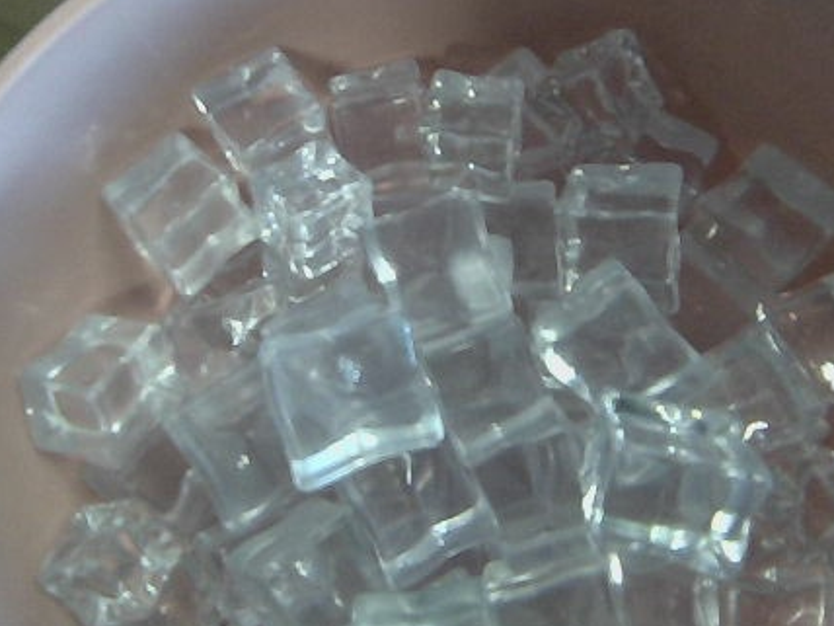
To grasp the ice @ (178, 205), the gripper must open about 2.4 cm.
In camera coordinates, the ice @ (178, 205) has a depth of 18.5 cm.
